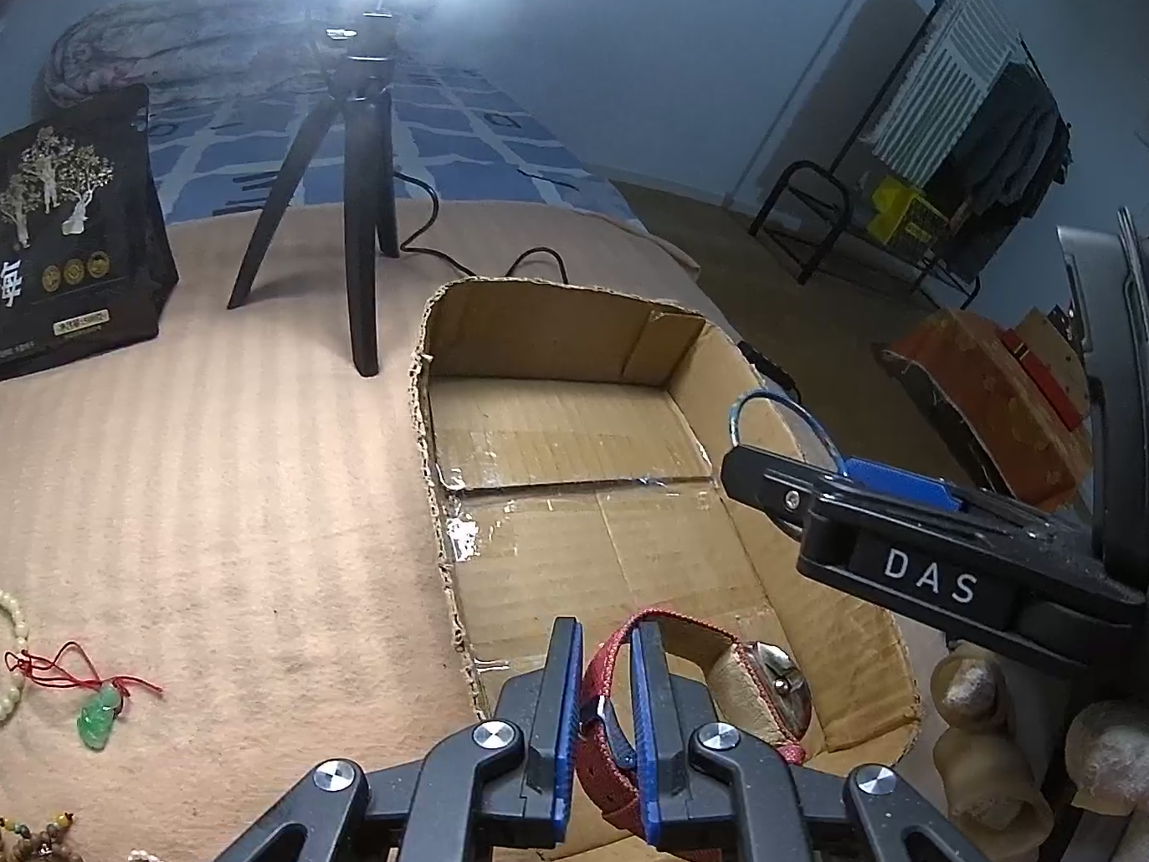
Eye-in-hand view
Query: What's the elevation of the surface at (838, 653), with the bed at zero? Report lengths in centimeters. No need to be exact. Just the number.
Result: 3
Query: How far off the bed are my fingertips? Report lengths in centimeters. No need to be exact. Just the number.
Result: 8
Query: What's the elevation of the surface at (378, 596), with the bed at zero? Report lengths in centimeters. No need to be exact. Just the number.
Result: 0
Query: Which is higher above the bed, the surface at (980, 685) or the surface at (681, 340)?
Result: surface at (980, 685)
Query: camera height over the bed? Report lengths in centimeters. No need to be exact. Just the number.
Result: 20
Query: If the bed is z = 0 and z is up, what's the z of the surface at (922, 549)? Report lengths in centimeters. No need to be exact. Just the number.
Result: 15
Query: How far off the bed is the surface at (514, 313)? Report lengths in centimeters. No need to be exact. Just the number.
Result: 5
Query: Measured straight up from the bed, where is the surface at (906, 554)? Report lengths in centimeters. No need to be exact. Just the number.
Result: 14
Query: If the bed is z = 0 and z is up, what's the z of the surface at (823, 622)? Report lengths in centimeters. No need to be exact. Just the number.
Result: 3
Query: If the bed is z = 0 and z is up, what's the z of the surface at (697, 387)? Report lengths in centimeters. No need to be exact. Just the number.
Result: 3
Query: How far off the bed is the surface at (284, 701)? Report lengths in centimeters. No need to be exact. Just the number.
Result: 0
